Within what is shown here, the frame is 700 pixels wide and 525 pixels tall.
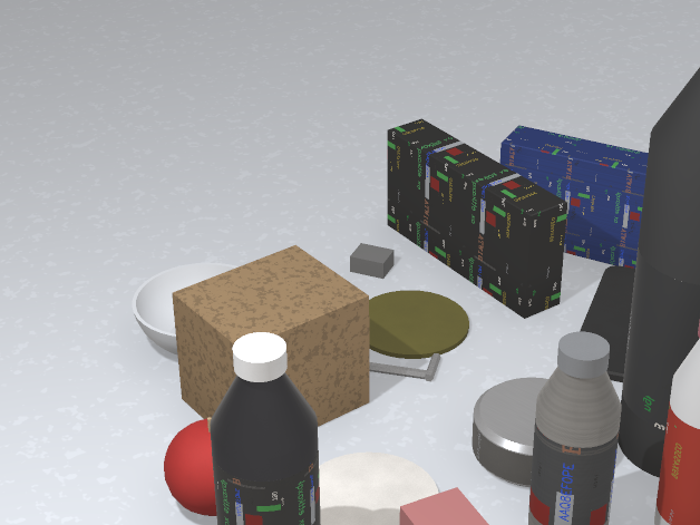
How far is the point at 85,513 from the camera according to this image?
921mm

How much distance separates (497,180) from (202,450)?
35.9 cm

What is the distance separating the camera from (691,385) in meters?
0.833

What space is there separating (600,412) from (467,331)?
265 millimetres

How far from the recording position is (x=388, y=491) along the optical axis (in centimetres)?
93.1

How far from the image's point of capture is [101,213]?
1267 millimetres

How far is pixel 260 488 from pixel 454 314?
358mm

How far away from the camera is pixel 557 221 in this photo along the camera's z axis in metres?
1.083

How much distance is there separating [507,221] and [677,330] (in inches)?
9.15

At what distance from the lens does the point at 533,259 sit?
1.086 meters

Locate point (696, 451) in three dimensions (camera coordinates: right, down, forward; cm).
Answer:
(20.7, 11.4, 84.7)

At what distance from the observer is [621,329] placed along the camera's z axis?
108.4cm

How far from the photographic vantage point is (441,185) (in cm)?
115.0

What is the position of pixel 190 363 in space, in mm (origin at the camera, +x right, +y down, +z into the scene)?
(-114, 72, 992)

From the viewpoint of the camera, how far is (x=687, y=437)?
0.846 meters

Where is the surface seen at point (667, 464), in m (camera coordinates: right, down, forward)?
(0.196, 0.125, 0.872)
